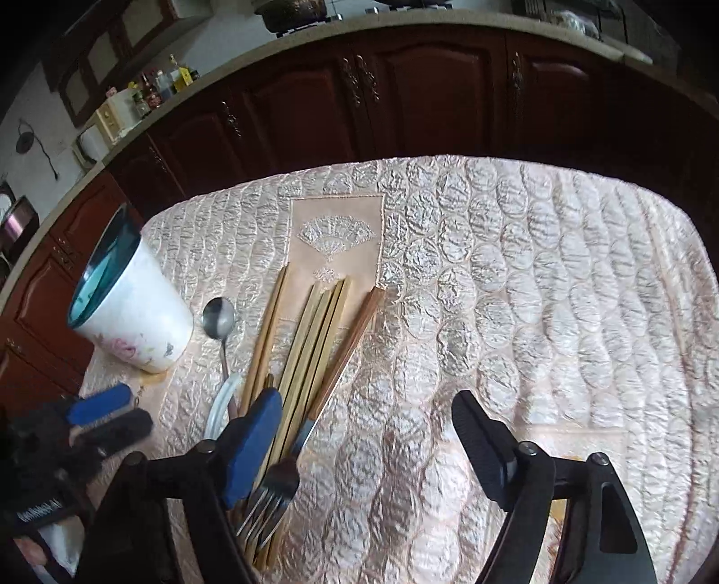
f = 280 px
The spot at (x=244, y=400) sits 195 mm from the camera.
As the crow flies, the spot at (x=363, y=250) to the spot at (x=139, y=366) is 263 mm.
The distance from the camera to the spot at (x=327, y=284) is 245 mm.
The actual distance between the spot at (x=244, y=400) and the spot at (x=327, y=284) is close to 123 mm.
The photo places the spot at (x=363, y=250) at a depth of 247 mm.
Going straight from the spot at (x=535, y=424) to the spot at (x=516, y=142) covers 819 mm.
